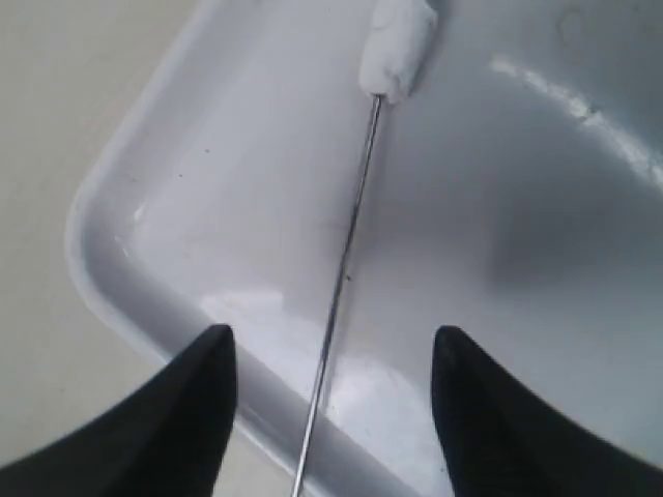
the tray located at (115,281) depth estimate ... 16.7 cm
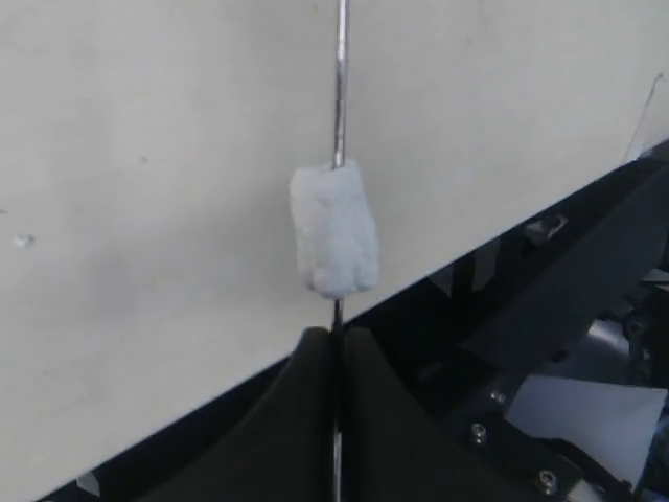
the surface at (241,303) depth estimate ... 19.5 cm
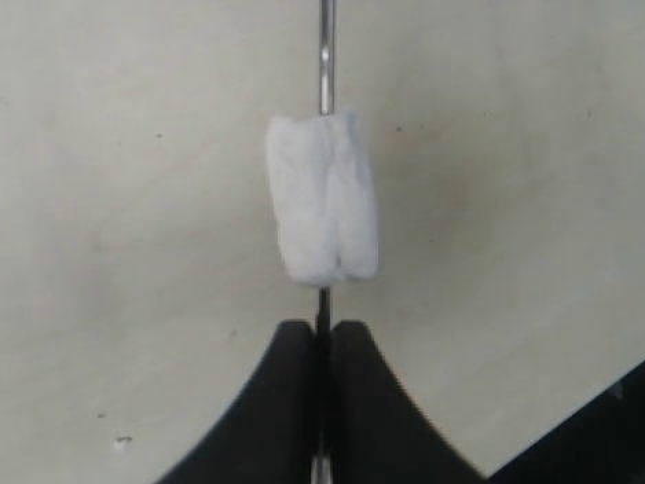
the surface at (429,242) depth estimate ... 22.3 cm
